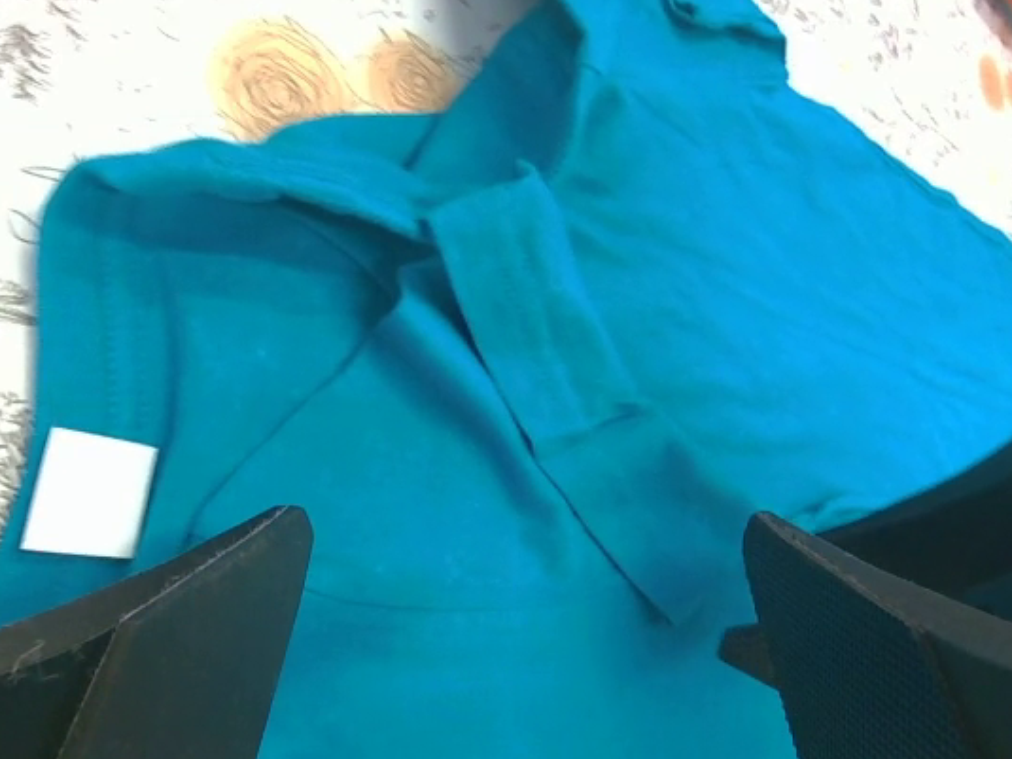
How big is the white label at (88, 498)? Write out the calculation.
True size ≈ 2.7 cm
Opposite edges: (76, 555), (103, 435)
Size in pixels = √((103 − 76)² + (555 − 435)²) = 123 px
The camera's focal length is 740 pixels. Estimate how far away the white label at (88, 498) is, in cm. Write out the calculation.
Distance = focal length × true size / size in pixels = 740 × 2.7 / 123 = 16.2 cm
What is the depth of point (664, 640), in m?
0.266
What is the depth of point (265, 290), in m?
0.188
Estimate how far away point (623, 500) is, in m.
0.257
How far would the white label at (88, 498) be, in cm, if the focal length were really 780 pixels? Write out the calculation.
Distance = focal length × true size / size in pixels = 780 × 2.7 / 123 = 17.1 cm
